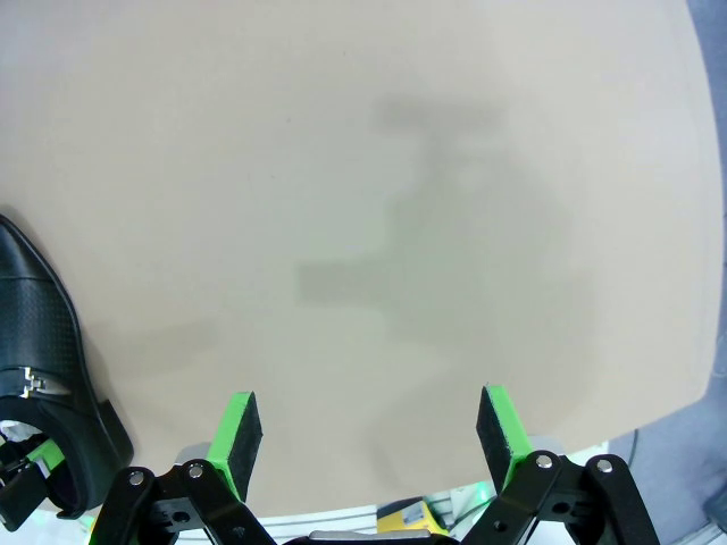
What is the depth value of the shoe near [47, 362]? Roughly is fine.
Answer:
10 inches
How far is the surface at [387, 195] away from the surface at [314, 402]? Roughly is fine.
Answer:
7 inches
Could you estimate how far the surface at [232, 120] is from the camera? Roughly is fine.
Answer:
10 inches
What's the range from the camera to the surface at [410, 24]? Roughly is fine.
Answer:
10 inches
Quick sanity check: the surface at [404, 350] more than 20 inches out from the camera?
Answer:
No
